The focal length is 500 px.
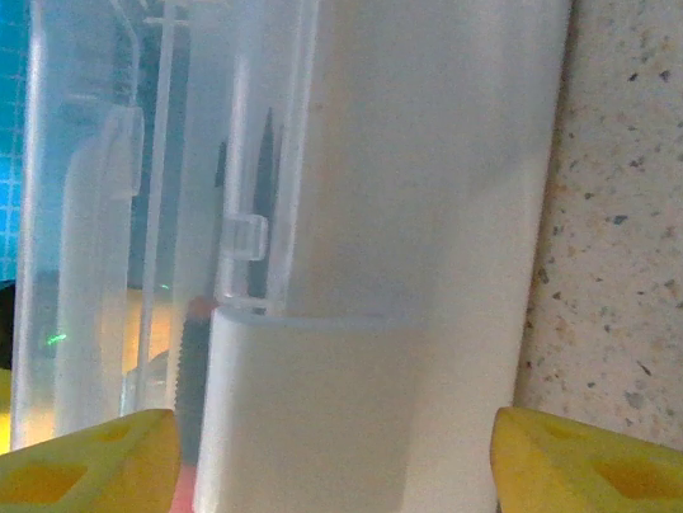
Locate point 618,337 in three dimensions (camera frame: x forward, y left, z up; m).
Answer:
(0.109, -0.060, -0.017)

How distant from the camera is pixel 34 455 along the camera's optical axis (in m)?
0.071

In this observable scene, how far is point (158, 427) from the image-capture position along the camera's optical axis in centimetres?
8.3

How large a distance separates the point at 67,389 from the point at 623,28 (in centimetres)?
14.8

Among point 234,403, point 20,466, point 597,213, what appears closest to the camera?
point 20,466

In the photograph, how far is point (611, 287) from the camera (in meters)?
0.112

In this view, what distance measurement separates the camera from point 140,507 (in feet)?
0.247

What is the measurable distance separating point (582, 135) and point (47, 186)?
12.5 cm

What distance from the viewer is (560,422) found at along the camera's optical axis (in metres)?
0.083

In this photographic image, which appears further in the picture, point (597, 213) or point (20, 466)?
point (597, 213)

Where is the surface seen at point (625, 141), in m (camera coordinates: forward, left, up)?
(0.111, -0.063, 0.025)

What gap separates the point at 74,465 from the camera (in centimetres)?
6.9

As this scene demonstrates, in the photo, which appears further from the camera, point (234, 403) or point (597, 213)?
point (597, 213)

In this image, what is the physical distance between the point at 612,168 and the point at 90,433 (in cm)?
11.8

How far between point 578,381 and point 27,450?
0.374 feet

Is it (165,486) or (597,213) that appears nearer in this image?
(165,486)

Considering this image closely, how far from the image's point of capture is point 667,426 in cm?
9.6

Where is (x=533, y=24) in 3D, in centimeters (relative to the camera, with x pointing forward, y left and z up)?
(11.7, -4.5, 5.5)

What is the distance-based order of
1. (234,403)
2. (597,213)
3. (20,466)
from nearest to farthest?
(20,466) → (234,403) → (597,213)

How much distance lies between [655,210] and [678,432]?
1.69 inches

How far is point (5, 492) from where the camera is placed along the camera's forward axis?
66 millimetres

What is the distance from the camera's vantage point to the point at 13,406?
4.25 inches
